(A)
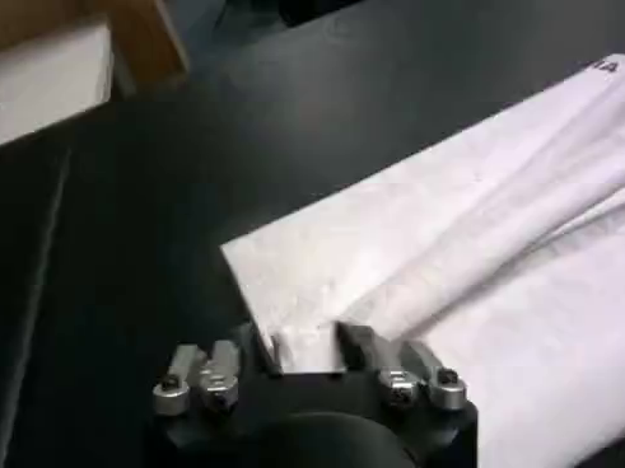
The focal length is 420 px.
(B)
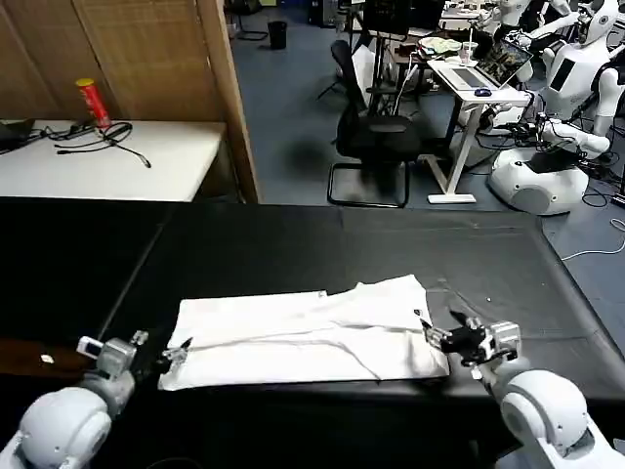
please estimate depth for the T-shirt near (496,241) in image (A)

About 9.7 inches.

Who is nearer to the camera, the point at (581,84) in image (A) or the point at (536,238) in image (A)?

The point at (536,238) in image (A).

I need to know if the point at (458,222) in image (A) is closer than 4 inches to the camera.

No.

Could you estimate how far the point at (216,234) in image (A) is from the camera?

About 13.6 inches.

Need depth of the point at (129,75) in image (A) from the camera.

About 42.8 inches.

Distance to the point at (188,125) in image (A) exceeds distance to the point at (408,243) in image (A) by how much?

About 8.3 inches.

